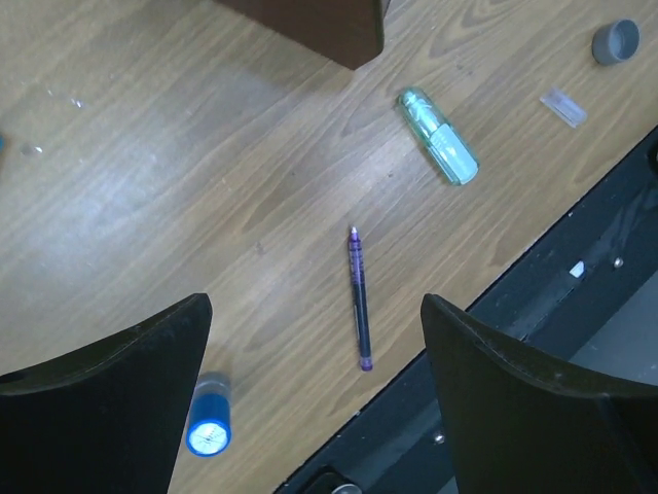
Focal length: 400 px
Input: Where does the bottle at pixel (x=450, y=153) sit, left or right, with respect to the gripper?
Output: Right.
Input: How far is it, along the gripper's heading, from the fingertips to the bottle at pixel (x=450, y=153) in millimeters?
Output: 171 millimeters.
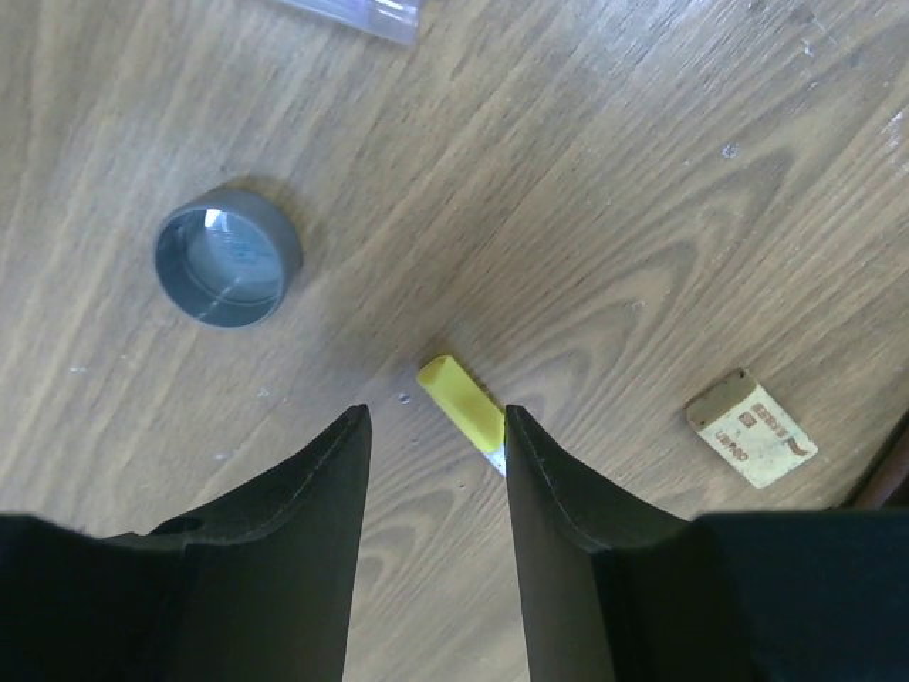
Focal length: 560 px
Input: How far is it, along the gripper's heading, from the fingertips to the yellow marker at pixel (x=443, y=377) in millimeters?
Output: 14 millimeters.
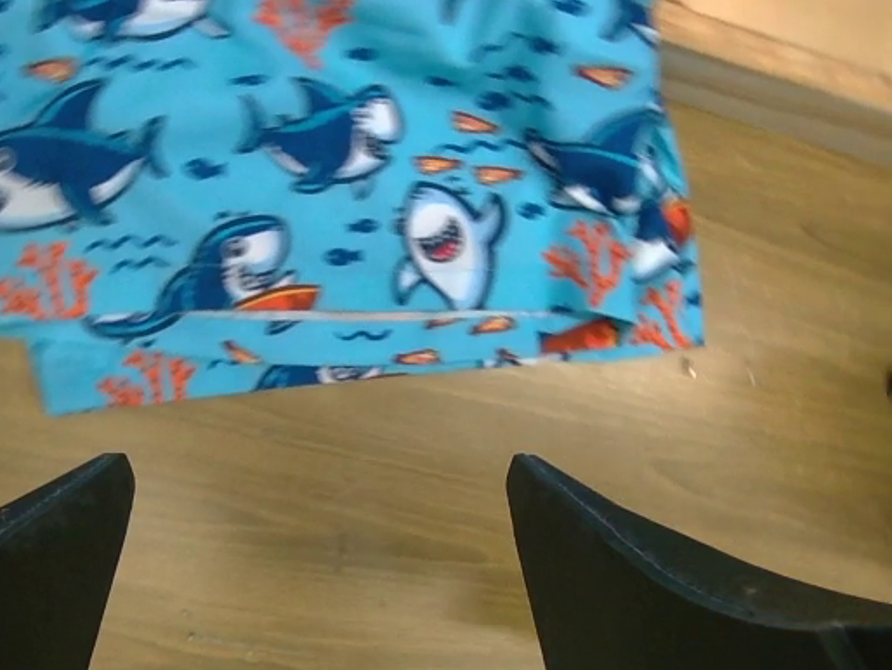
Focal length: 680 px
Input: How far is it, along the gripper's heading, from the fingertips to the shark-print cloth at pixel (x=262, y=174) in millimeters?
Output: 199 millimeters.
